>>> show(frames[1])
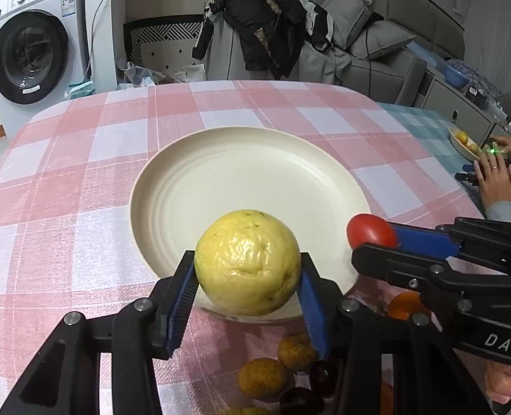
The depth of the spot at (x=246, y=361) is 13.3 centimetres.
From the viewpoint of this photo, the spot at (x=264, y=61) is 89.0 centimetres away.
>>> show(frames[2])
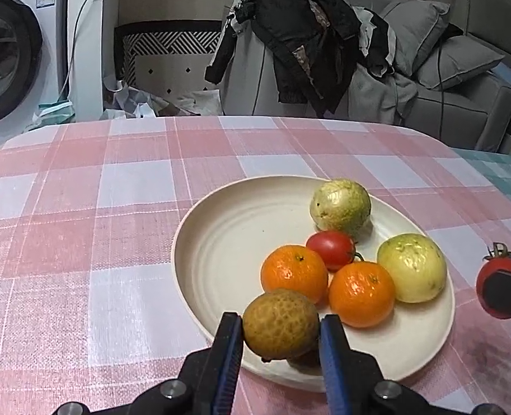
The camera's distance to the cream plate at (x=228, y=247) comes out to 24.7 centimetres.
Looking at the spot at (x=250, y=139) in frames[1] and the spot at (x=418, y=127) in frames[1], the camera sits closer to the spot at (x=250, y=139) in frames[1].
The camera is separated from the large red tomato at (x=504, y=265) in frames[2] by 12.9 centimetres.
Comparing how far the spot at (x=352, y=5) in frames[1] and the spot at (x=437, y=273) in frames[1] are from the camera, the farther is the spot at (x=352, y=5) in frames[1].
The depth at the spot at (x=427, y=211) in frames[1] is 25.1 centimetres.
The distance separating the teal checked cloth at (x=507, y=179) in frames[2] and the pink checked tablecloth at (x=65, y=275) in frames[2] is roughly 94.1 centimetres.
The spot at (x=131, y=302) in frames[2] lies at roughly 20.4 centimetres from the camera.
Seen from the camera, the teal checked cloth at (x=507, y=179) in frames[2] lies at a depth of 71.9 centimetres.
